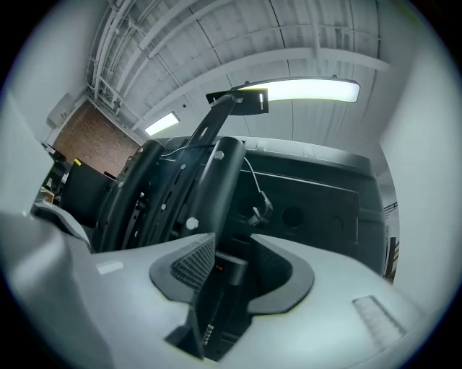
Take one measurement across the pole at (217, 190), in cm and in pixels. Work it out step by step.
Physical size ≈ 4.4 cm
Opposite edges: (198, 184), (233, 195)
Apparent size = √((233 − 198)² + (195 − 184)²) = 37 px
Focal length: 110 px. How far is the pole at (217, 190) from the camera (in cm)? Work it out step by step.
Distance = focal length × physical size ÷ apparent size = 110 × 4.4 ÷ 37 = 13.1 cm
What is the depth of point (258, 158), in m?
0.305
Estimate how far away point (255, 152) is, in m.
0.324
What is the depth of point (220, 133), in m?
2.002
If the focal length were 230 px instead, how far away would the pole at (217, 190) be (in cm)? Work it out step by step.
Distance = focal length × physical size ÷ apparent size = 230 × 4.4 ÷ 37 = 27.4 cm
